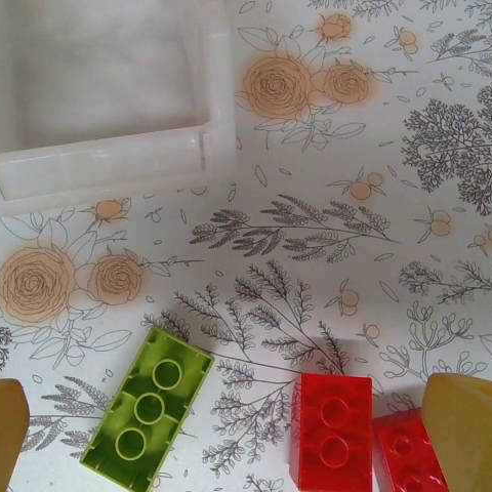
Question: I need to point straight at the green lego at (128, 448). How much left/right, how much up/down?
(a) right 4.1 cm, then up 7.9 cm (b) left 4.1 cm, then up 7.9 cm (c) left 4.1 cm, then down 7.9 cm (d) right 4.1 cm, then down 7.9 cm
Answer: c

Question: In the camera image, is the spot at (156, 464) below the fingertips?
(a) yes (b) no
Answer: a

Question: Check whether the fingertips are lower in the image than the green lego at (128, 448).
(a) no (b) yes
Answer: a

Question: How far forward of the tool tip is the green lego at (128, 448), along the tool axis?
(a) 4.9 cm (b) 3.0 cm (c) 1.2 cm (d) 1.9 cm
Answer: a

